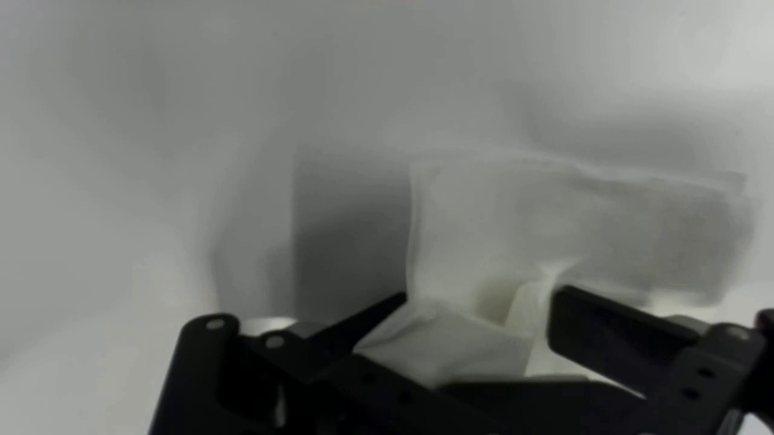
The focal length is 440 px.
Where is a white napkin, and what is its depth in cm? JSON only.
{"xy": [530, 222], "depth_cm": 13.1}
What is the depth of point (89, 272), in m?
0.129
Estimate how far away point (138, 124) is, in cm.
11.5
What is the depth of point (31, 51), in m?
0.107
